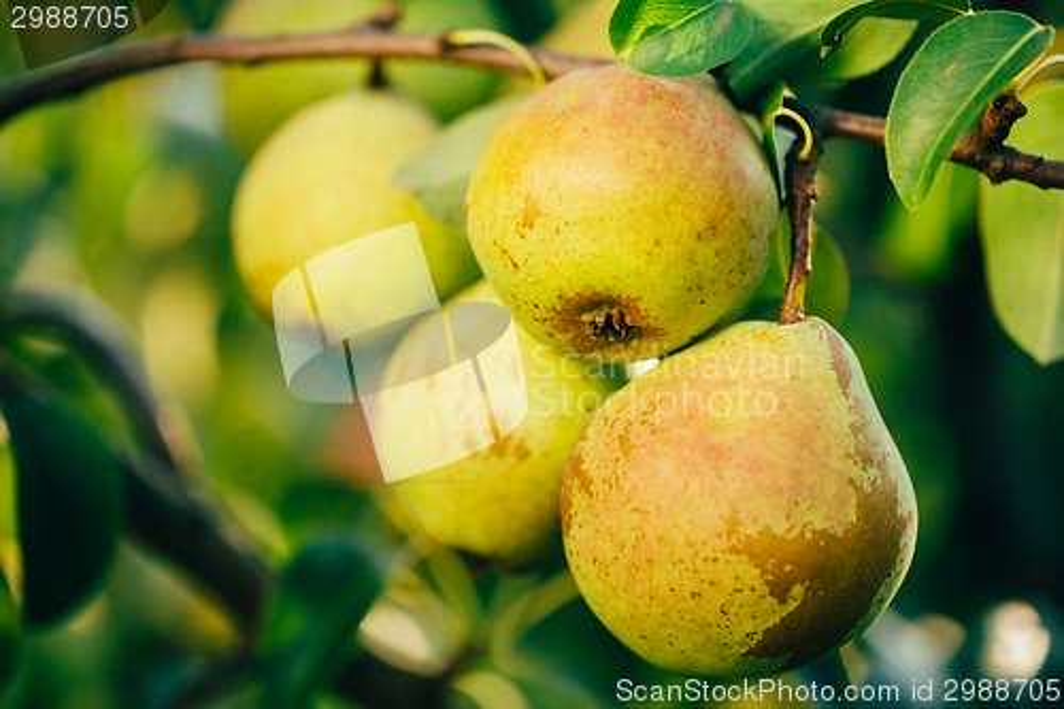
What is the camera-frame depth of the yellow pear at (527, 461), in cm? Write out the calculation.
Opposite edges: (526, 332), (441, 544)
Real span across the view ≈ 4.8 cm
Span in the image = √((526 − 441)² + (544 − 332)²) = 228 px
Focal length ≈ 2820 px
Depth = focal length × real span / span in the image = 2820 × 4.8 / 228 = 59.4 cm
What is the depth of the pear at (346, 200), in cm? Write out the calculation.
Opposite edges: (233, 253), (470, 255)
Real span across the view ≈ 5.3 cm
Span in the image = √((470 − 233)² + (255 − 253)²) = 237 px
Depth = focal length × real span / span in the image = 2820 × 5.3 / 237 = 63.1 cm
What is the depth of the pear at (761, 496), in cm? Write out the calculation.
Opposite edges: (743, 321), (743, 676)
Real span across the view ≈ 6.8 cm
Span in the image = 676 − 321 = 355 px
Depth = focal length × real span / span in the image = 2820 × 6.8 / 355 = 54.0 cm
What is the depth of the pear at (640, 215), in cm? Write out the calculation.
Opposite edges: (465, 213), (778, 213)
Real span across the view ≈ 6.1 cm
Span in the image = 778 − 465 = 313 px
Depth = focal length × real span / span in the image = 2820 × 6.1 / 313 = 55.0 cm
